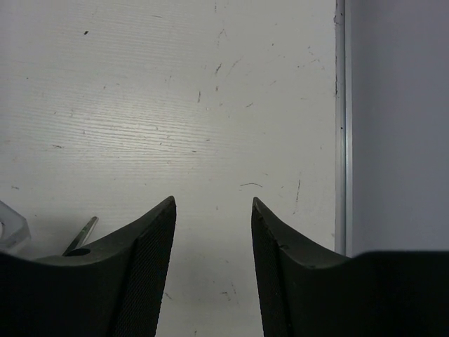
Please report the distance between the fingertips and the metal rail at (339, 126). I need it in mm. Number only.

294

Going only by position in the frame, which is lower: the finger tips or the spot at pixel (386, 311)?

the spot at pixel (386, 311)

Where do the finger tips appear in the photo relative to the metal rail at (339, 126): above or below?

below

